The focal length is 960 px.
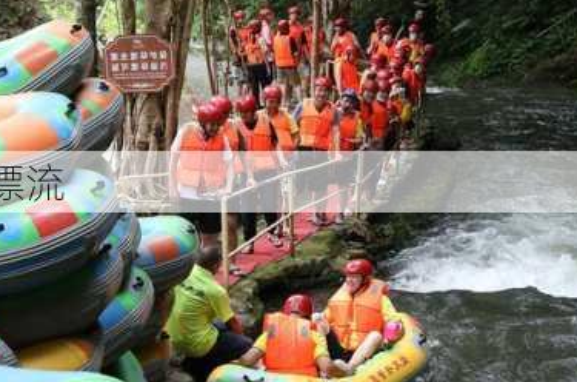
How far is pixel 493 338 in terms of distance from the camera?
30.4 feet

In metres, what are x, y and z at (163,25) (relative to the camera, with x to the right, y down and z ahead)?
(-1.20, -1.59, 9.12)

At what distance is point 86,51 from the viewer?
5.91m

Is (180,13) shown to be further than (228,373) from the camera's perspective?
Yes

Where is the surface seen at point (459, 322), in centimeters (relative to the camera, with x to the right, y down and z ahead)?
(171, 132, 967)

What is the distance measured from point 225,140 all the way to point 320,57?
8877 millimetres

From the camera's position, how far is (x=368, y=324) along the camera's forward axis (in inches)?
309

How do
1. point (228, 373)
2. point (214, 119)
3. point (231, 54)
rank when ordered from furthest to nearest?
1. point (231, 54)
2. point (214, 119)
3. point (228, 373)

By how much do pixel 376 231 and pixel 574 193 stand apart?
418cm

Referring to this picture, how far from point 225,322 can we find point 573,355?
11.2 feet

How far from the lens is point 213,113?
8.19 metres

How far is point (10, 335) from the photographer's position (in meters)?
4.92

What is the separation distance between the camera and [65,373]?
10.1 ft

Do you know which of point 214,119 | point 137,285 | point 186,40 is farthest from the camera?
point 186,40

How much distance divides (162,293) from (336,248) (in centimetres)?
423

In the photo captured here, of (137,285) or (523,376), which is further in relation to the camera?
(523,376)

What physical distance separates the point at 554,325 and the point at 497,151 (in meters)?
7.67

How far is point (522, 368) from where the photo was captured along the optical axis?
855 cm

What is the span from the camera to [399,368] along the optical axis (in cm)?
761

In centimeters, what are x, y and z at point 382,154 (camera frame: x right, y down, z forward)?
(119, -46, 1223)

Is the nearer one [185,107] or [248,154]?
[248,154]

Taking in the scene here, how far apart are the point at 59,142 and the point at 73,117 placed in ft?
0.81

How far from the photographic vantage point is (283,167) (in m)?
9.61
